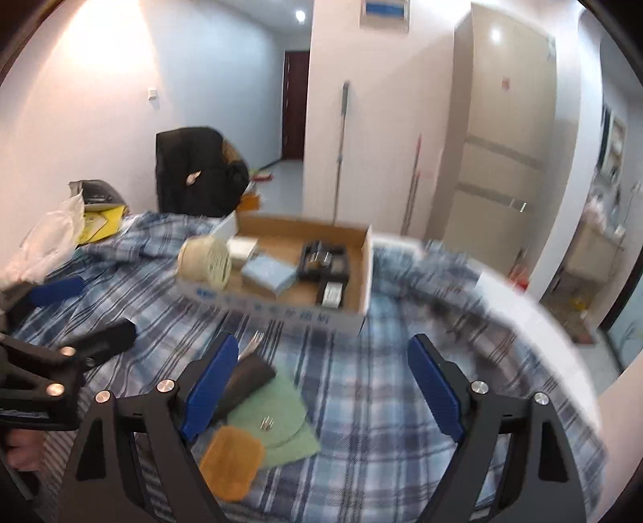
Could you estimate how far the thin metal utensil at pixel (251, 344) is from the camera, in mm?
Depth: 246mm.
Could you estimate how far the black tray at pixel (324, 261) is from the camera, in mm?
Depth: 328mm.
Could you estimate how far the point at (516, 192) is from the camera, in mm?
Depth: 946mm.
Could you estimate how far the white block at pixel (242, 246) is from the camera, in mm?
Depth: 365mm.
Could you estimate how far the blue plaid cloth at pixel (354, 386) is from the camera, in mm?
Depth: 221mm.
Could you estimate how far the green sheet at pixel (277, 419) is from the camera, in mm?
Depth: 182mm.
